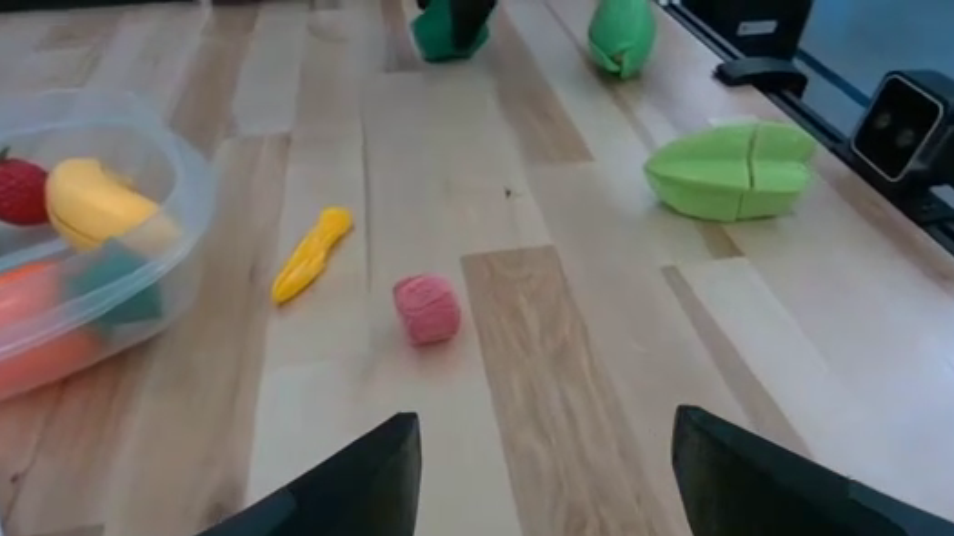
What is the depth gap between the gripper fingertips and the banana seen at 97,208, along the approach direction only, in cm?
16.2 centimetres.
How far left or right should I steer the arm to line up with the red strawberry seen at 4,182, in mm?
242 millimetres left.
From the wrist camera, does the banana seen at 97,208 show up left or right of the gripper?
Left.
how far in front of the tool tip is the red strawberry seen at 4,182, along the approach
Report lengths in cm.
18.8 centimetres.
